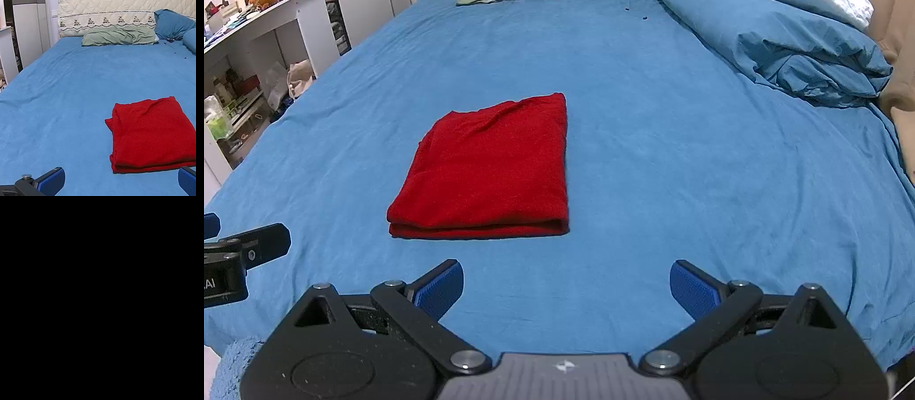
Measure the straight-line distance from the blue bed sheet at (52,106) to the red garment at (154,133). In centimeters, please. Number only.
35.8

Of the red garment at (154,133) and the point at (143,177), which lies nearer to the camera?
point at (143,177)

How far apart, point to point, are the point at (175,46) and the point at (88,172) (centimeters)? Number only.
128.2

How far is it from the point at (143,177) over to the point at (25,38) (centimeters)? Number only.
144.2

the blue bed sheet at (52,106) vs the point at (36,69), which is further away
point at (36,69)

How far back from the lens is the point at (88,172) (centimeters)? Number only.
35.8

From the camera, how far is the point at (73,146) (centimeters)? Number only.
43.3

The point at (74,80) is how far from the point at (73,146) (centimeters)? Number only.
40.8

